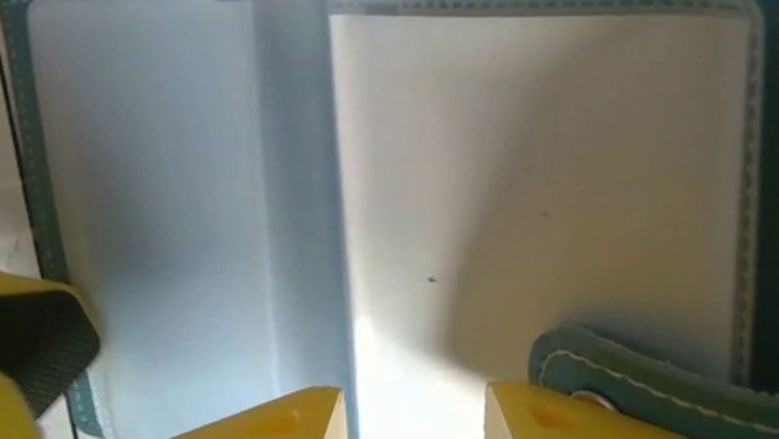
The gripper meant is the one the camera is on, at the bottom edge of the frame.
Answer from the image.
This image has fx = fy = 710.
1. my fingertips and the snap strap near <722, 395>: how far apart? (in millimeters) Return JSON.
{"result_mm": 40}
